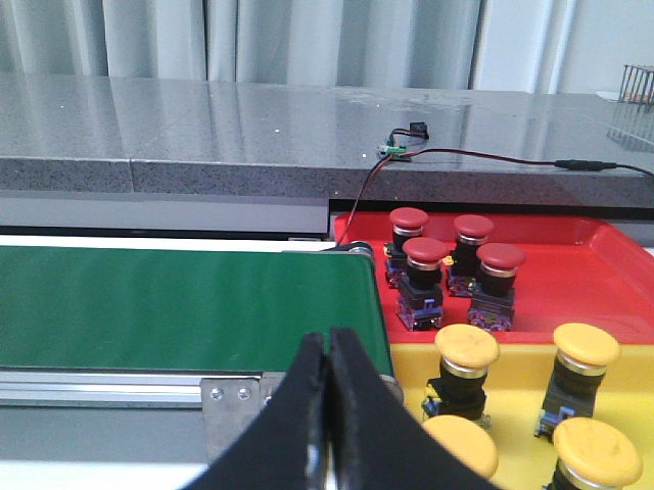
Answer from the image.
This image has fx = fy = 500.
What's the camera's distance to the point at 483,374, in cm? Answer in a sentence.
The distance from the camera to the point at 483,374 is 30.1cm.
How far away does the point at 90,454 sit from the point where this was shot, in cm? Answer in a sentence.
The estimated depth of the point at 90,454 from the camera is 31.4cm.
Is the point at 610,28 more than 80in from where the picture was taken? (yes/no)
No.
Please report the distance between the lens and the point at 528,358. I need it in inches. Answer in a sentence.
The camera sees the point at 528,358 at a depth of 14.8in.
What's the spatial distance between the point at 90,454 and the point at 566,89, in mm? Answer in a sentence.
The straight-line distance between the point at 90,454 and the point at 566,89 is 1266mm.
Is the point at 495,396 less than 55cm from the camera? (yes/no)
Yes.
